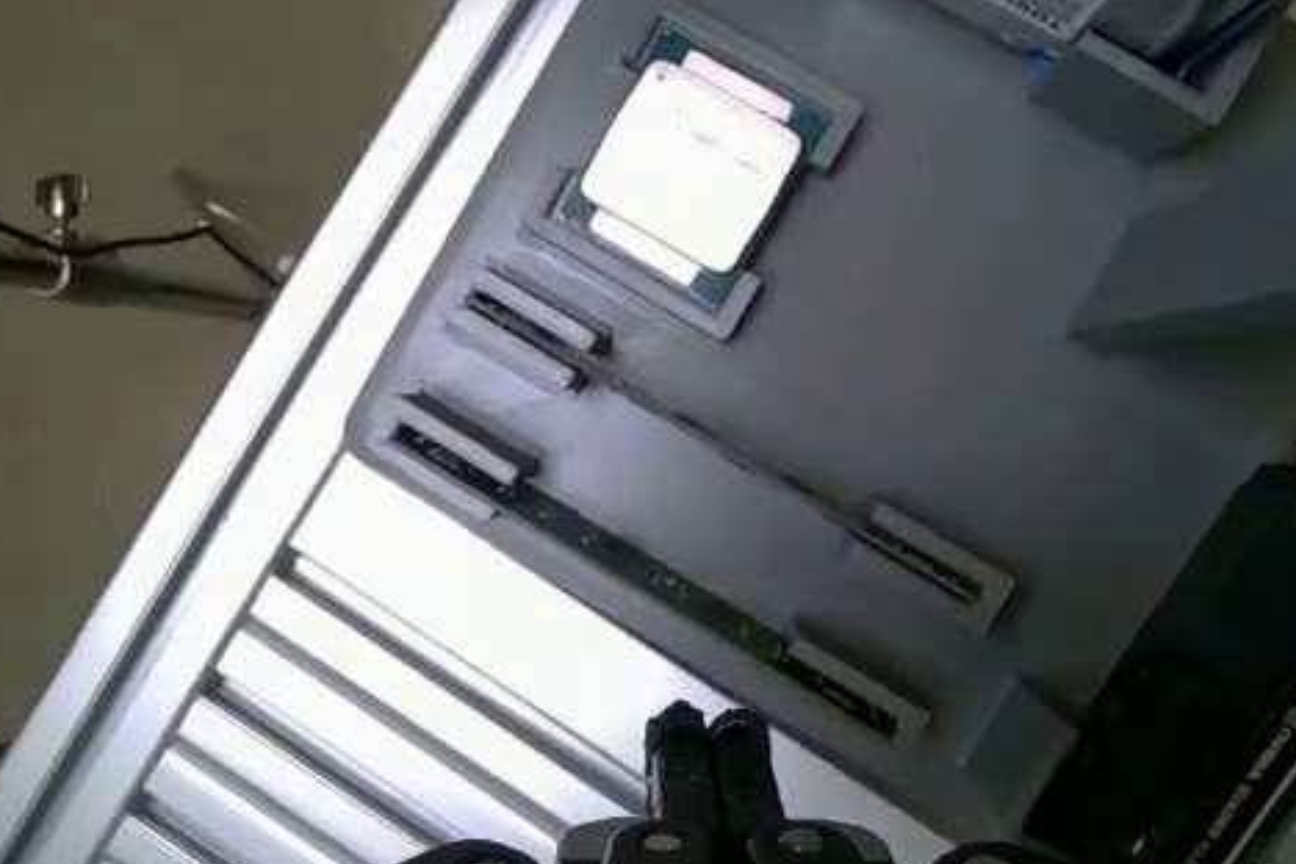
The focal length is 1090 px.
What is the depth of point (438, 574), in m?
0.284
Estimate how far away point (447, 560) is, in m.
0.284
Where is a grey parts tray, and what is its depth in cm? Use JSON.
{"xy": [873, 497], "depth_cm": 26.7}
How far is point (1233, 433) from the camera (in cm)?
25.8
